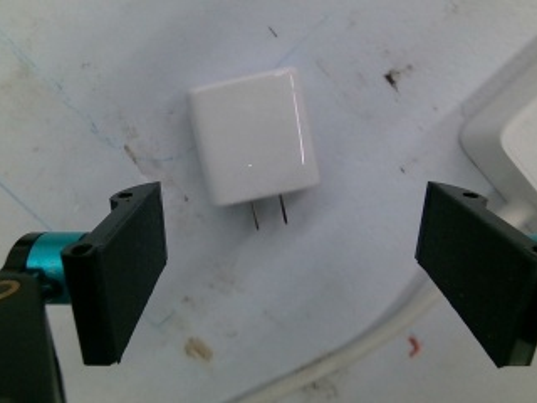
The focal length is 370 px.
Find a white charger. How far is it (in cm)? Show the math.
Pixel: (249, 113)
Edges: (240, 77), (266, 197)
Apparent size = sqrt((266 - 240)**2 + (197 - 77)**2) = 123 px
Actual size ~ 4.9 cm
Distance from the camera = focal length * actual size / apparent size = 370 * 4.9 / 123 = 14.7 cm
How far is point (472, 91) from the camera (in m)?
0.17
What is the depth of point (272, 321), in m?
0.18
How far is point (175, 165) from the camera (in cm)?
17.2
